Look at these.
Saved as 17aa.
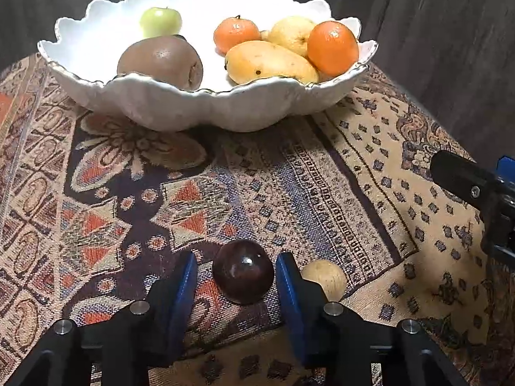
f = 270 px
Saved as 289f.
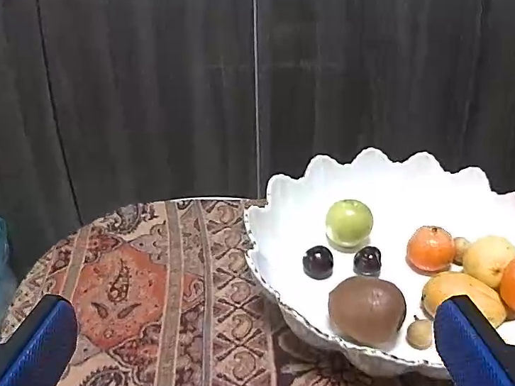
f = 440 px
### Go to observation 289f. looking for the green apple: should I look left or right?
Right

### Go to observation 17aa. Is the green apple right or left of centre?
Left

